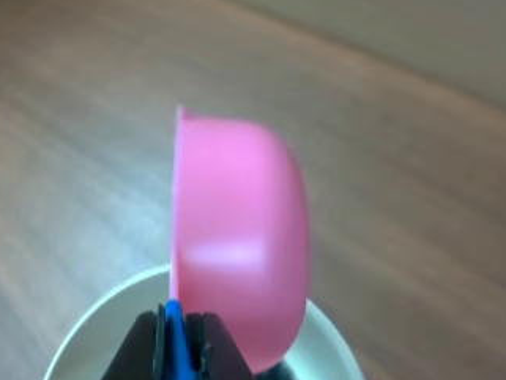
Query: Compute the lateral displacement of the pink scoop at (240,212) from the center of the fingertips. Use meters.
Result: 0.014 m right
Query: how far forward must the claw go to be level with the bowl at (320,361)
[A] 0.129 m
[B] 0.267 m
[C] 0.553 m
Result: A
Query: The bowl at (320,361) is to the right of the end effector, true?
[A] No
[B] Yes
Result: B
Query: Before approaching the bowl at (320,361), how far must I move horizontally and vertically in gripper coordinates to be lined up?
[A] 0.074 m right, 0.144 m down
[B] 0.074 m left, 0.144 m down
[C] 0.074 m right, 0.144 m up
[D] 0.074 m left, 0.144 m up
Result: A
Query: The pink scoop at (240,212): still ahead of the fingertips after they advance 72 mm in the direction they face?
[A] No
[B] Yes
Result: A
